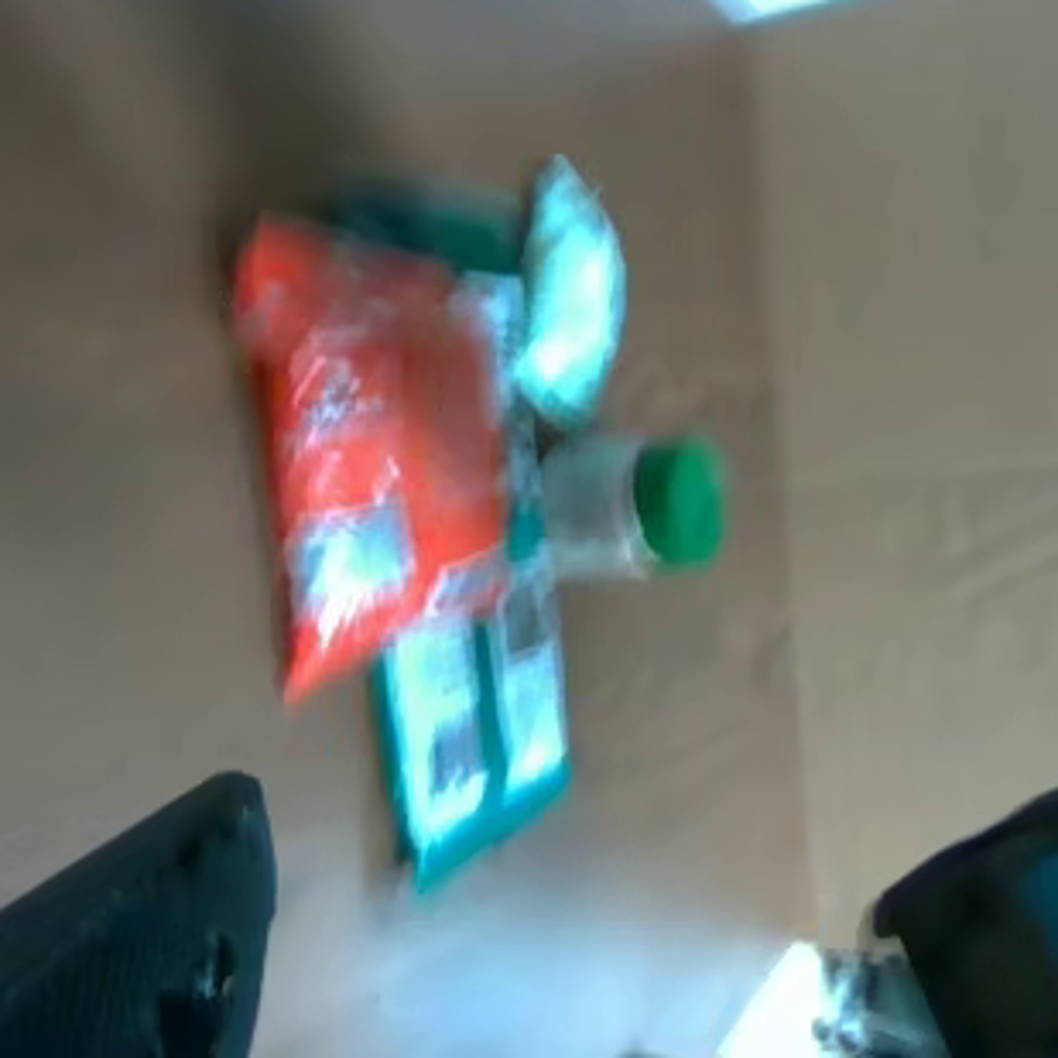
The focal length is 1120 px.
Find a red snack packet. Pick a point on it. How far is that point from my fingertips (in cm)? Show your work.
Where the fingertips would meet: pixel (651, 838), depth ≈ 9.5 cm
Red snack packet: pixel (361, 326), depth ≈ 40.8 cm
Ahead = object depth - fingertip depth = 40.8 - 9.5 = 31.3 cm
Right of the fingertips ≈ -10.9 cm
Down from the fingertips ≈ -7.7 cm
Straight-line distance = √(ahead² + right² + down²) = √(31.3² + (-10.9)² + (-7.7)²) = 34.0 cm
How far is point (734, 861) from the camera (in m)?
0.812
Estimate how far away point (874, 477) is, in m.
0.929
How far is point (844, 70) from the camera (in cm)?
93.6
